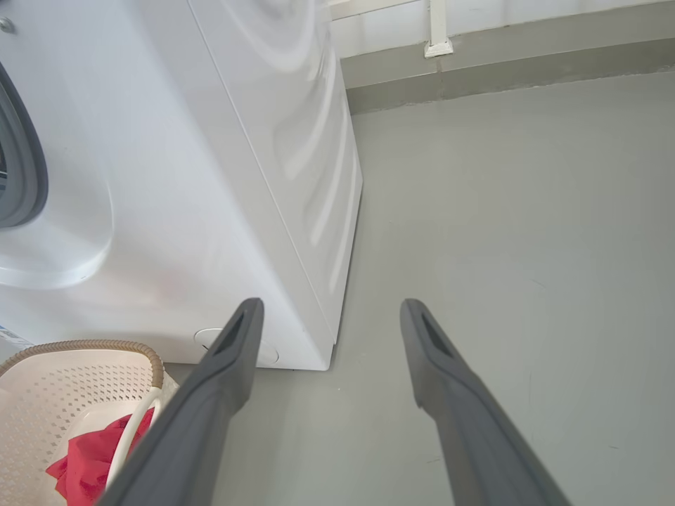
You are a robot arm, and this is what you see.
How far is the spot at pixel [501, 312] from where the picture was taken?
Approx. 45.8 cm.

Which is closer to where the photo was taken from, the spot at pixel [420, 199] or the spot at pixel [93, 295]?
The spot at pixel [93, 295].

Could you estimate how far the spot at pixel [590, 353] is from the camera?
Approx. 40.0 cm.

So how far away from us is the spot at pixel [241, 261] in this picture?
Approx. 28.8 cm.

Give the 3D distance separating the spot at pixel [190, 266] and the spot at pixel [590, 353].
Approx. 44.3 cm.

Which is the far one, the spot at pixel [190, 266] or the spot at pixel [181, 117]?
The spot at pixel [190, 266].

